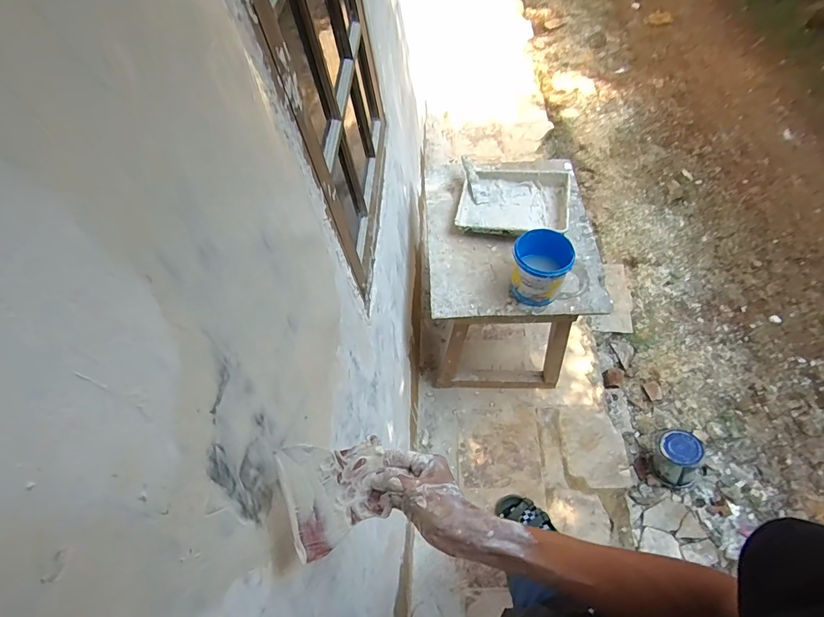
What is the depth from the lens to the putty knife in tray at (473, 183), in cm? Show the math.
Opposite edges: (461, 156), (485, 203)
Real size parallel to the image plane ≈ 18.2 cm
Size in pixels = √((485 − 461)² + (203 − 156)²) = 53 px
Focal length ≈ 430 px
Depth = focal length × real size ÷ size in pixels = 430 × 18.2 ÷ 53 = 147.7 cm
